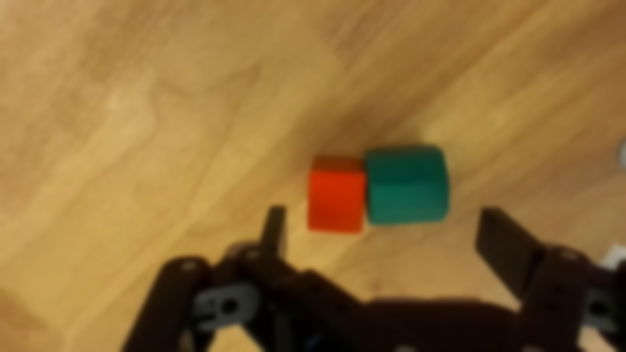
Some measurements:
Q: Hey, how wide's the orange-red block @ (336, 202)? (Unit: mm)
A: 28
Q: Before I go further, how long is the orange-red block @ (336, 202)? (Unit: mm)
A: 41
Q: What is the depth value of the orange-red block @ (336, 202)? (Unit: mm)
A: 176
